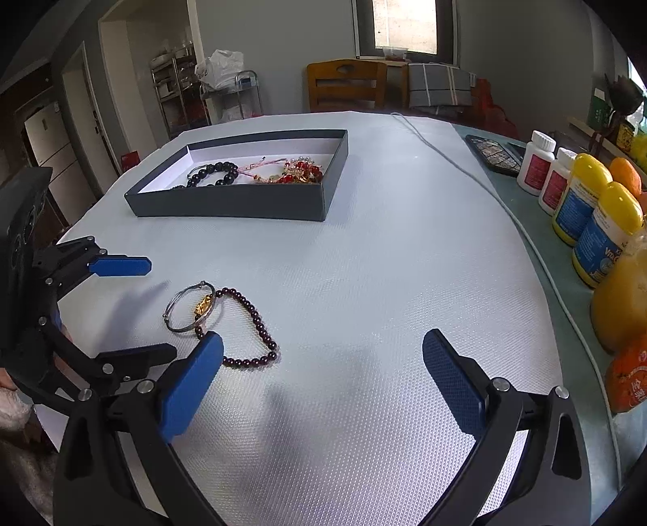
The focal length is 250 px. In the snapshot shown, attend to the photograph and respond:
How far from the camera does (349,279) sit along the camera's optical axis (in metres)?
0.187

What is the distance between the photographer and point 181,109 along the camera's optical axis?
1859mm

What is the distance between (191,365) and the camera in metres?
0.078

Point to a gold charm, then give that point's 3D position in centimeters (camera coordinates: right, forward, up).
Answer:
(202, 306), at (-9.0, 17.4, -3.2)

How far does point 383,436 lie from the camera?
0.110 meters

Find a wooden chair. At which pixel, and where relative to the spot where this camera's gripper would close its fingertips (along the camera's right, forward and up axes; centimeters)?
(346,87), offset (12.5, 86.4, 91.2)

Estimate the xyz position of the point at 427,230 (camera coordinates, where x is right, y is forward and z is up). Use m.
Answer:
(0.101, 0.218, 0.033)

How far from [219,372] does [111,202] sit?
0.473 meters

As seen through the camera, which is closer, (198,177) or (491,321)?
(491,321)

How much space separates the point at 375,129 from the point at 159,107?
2616 mm

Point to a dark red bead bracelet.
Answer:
(259, 322)

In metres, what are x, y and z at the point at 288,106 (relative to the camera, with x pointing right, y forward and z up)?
(-0.182, 1.195, 0.899)

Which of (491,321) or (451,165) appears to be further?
(451,165)

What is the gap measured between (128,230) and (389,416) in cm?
37.5

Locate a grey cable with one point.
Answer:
(505, 207)

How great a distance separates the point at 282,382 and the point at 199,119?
267.5 cm

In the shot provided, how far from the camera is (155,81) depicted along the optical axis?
1559 millimetres

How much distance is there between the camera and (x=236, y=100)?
1064mm

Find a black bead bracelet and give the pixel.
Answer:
[209,169]

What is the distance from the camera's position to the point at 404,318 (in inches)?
6.30

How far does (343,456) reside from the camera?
0.104m

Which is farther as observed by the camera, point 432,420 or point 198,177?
point 198,177

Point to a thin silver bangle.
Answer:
[166,317]
